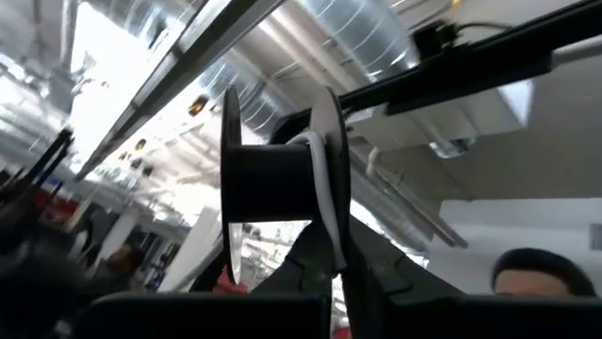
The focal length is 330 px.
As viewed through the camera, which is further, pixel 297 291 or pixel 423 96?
pixel 423 96

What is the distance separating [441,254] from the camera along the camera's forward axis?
2988 millimetres

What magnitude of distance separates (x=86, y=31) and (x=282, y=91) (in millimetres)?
1868

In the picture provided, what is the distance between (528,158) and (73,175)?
5.395 meters

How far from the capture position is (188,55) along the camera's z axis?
1680 mm

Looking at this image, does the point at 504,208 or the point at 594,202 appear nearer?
the point at 594,202

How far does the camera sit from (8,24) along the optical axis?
11.573 feet

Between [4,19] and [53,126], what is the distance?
164.9 centimetres

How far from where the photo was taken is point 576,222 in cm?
239.1

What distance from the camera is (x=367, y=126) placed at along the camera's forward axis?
201.3cm

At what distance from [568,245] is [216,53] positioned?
2.736 metres

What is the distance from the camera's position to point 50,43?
3.541 meters

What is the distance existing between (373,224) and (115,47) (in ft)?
9.604

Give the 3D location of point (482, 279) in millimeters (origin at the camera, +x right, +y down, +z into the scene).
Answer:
(1479, 897, 2611)

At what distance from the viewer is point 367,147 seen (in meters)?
2.936

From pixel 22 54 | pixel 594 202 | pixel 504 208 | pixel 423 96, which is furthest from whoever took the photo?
pixel 22 54

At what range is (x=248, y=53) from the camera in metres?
2.563

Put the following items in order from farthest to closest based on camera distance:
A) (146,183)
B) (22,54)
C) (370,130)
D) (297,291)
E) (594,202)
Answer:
(146,183) > (22,54) > (594,202) > (370,130) > (297,291)

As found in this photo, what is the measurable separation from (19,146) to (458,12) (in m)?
5.404

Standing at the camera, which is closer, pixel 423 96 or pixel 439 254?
pixel 423 96

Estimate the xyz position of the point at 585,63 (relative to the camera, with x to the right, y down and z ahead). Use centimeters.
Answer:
(143.8, -53.5, 162.1)

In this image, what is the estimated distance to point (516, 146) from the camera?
2.273 metres

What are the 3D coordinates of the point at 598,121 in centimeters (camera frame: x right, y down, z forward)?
(172.3, -27.6, 185.2)
